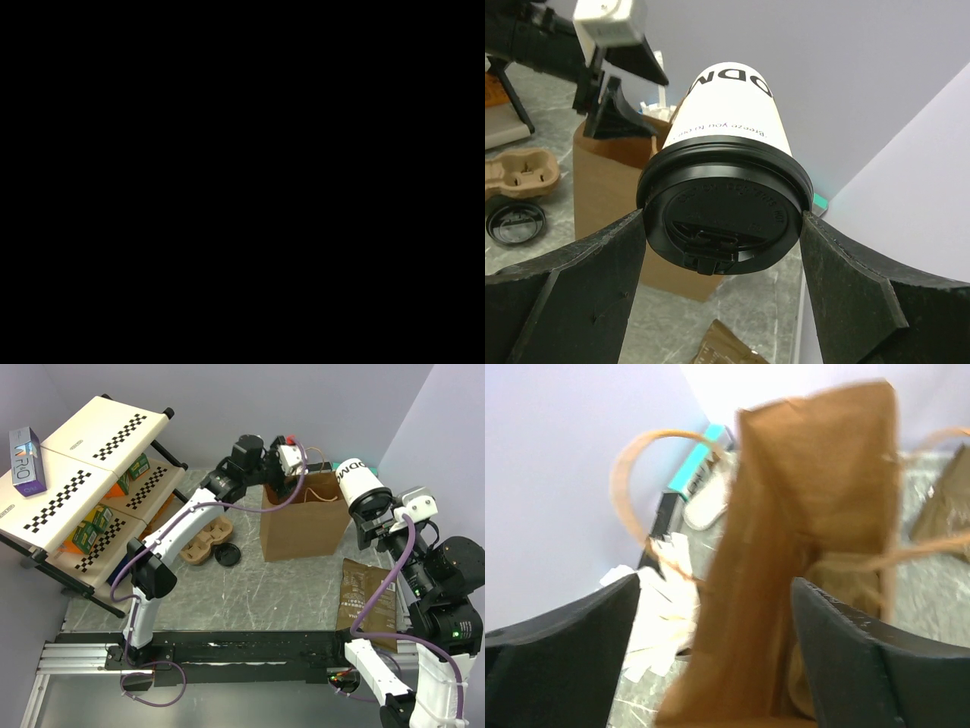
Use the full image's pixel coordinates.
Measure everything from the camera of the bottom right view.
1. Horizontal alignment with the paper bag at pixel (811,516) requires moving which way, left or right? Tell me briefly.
Right, judging by the image.
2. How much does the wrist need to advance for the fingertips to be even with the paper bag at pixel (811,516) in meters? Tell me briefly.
About 0.204 metres along the axis.
